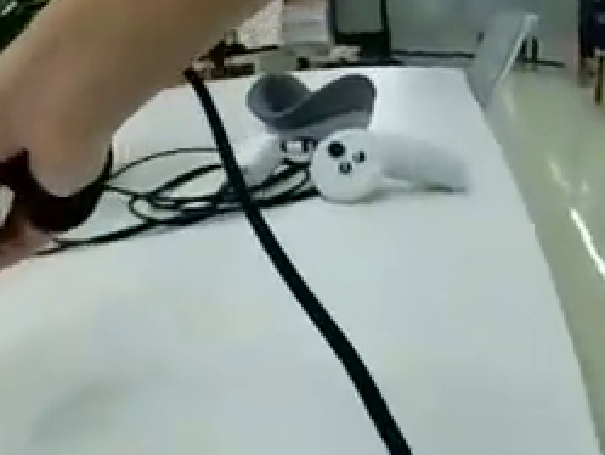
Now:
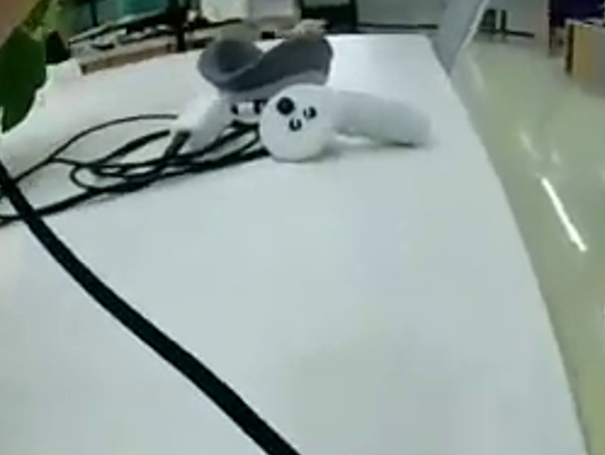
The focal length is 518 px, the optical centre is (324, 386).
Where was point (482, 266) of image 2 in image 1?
[519, 312]
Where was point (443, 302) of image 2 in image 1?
[484, 345]
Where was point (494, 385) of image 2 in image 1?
[529, 421]
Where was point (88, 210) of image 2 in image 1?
[147, 240]
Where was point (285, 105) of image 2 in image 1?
[336, 149]
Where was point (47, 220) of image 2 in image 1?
[107, 247]
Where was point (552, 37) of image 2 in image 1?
[582, 67]
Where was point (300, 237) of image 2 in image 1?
[353, 279]
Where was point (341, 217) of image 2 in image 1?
[390, 261]
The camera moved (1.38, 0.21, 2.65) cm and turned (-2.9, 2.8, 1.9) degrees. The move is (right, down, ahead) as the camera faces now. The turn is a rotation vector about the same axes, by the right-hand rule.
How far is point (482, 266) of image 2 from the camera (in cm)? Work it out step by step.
In image 1: (519, 312)
Lens distortion: too large to triangulate
Estimated depth ~ 25.0 cm
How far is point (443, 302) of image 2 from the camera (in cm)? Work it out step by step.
In image 1: (484, 345)
Lens distortion: too large to triangulate
Estimated depth ~ 22.9 cm
